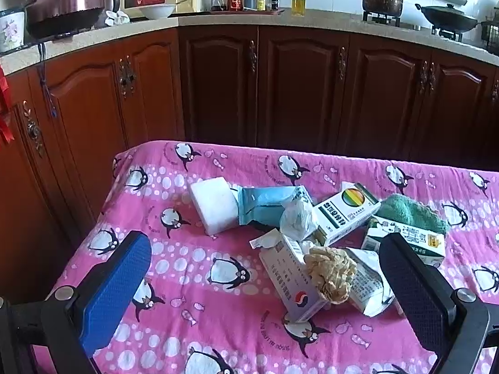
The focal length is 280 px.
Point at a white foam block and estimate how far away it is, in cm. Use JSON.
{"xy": [213, 205], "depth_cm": 40.5}
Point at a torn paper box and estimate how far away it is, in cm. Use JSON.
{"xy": [292, 282], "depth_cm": 29.9}
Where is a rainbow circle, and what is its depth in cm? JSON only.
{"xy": [353, 197], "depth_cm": 39.1}
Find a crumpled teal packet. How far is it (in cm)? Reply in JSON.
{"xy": [265, 203], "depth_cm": 39.3}
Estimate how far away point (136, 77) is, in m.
0.970
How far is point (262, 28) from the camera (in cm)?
116.5
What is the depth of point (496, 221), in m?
0.394
